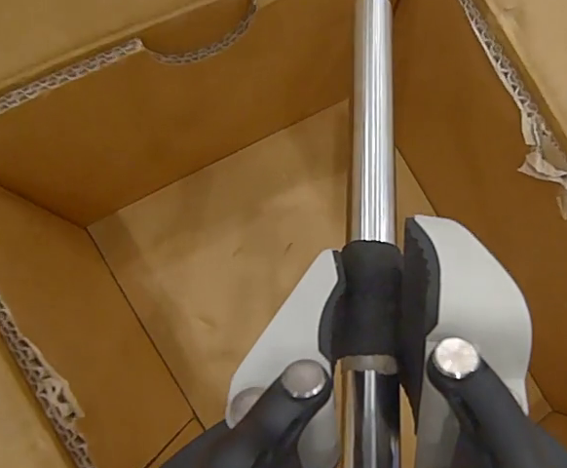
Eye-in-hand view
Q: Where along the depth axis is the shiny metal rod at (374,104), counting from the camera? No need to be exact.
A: It's 15cm away.
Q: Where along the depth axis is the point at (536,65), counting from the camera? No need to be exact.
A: It's 20cm away.
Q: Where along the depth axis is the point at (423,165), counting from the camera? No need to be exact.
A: It's 33cm away.
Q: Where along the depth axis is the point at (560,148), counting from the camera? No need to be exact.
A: It's 20cm away.
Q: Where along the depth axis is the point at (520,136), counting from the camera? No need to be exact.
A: It's 21cm away.
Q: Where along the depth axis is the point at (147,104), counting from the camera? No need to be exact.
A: It's 24cm away.
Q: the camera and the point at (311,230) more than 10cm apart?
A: Yes.
